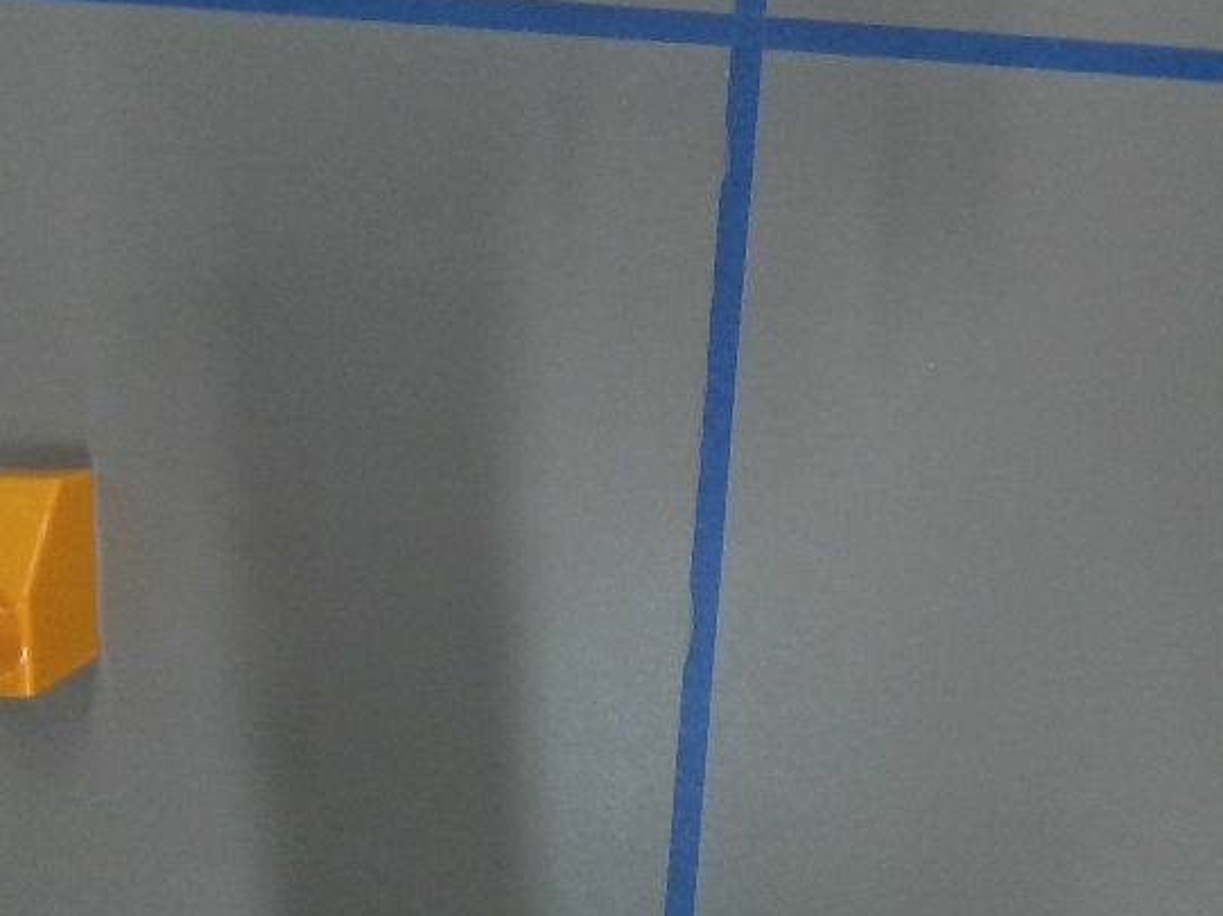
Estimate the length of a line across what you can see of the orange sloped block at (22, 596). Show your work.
True size ≈ 6.8 cm
Endpoints: (22, 471), (22, 697)
Size in the image = 697 - 471 = 226 px
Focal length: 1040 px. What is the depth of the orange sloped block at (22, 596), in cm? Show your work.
Depth = focal length × true size / size in the image = 1040 × 6.8 / 226 = 31.3 cm
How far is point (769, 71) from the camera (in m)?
0.331
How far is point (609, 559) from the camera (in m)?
0.347
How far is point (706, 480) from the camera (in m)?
0.345
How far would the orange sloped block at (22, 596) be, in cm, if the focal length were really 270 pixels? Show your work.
Depth = focal length × true size / size in the image = 270 × 6.8 / 226 = 8.1 cm
